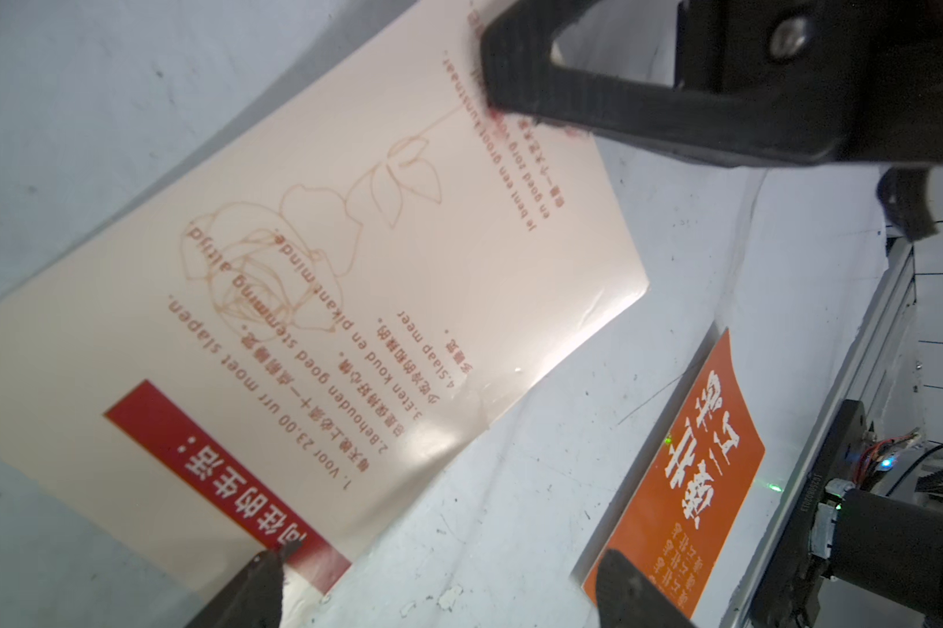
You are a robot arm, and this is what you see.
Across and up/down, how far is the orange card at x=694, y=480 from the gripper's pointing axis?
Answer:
Move 0.137m right and 0.058m down.
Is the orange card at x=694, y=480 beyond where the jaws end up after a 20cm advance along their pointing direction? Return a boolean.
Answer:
False
